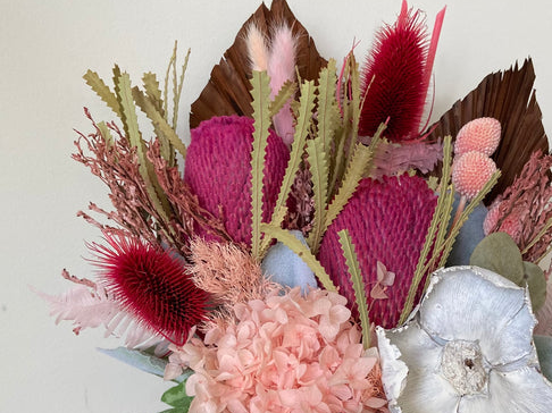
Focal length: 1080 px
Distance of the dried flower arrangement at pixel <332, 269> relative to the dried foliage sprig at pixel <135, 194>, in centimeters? It comes to 11.5 centimeters.
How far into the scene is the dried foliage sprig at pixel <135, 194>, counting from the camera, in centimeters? The camera is 59.0 centimeters from the dried foliage sprig at pixel <135, 194>.
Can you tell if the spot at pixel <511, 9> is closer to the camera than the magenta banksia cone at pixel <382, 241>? No
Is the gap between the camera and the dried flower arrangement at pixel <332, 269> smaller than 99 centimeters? Yes
